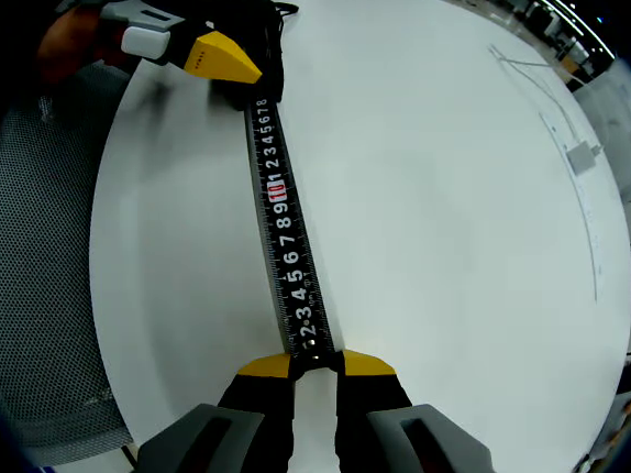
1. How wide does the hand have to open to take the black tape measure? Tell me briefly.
The estimated width of the black tape measure is 2.4 cm.
